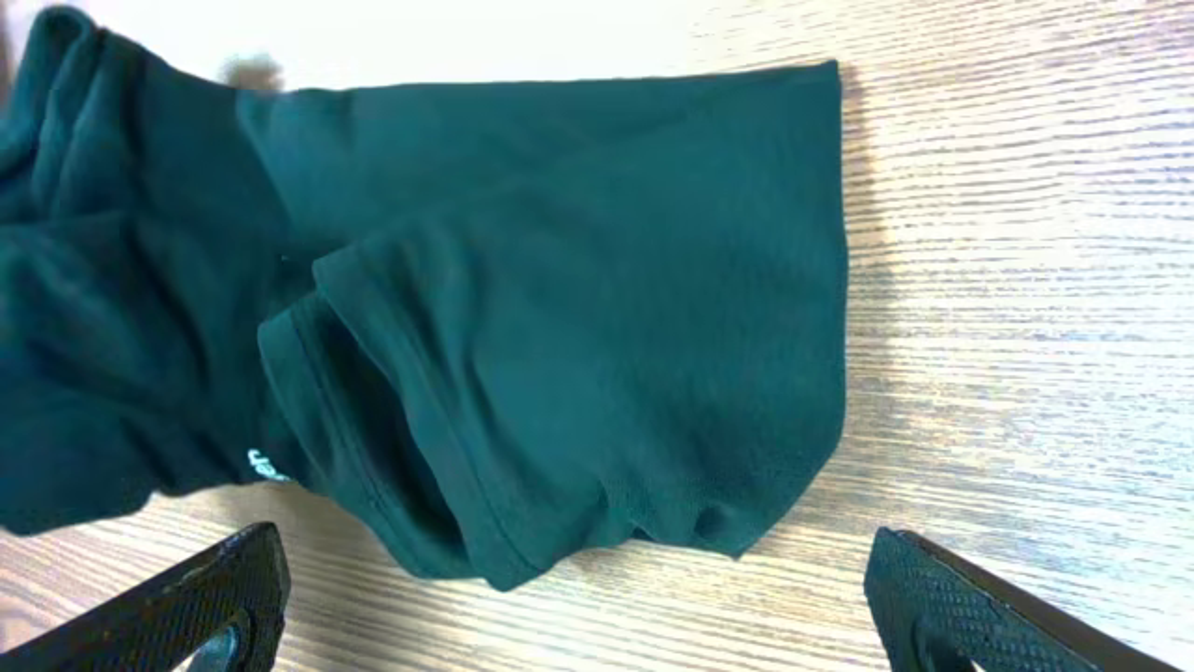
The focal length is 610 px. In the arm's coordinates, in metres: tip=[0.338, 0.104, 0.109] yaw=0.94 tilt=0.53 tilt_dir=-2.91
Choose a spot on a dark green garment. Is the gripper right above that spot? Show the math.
Dark green garment: at (467, 292)
Where the gripper would land: (723, 423)
Gap right in the image ≈ -0.086 m
Gap up in the image ≈ 0.038 m
Image right, in the arm's axes = (cos(yaw), sin(yaw)) = (cos(0.94), sin(0.94)) = (0.590, 0.808)
Image up, in the arm's axes = (-sin(yaw), cos(yaw)) = (-0.808, 0.590)
Move = gap right · image right + gap up · image up = -0.086 · (0.590, 0.808) + 0.038 · (-0.808, 0.590) = (-0.081, -0.047) m
Goal = tip + move = (0.338, 0.104) + (-0.081, -0.047) = (0.257, 0.057) m
Length of the move = √((-0.081)² + (-0.047)²) = 0.094 m
Lined up (within 0.02 m)? 0.094 ≥ 0.02, so no
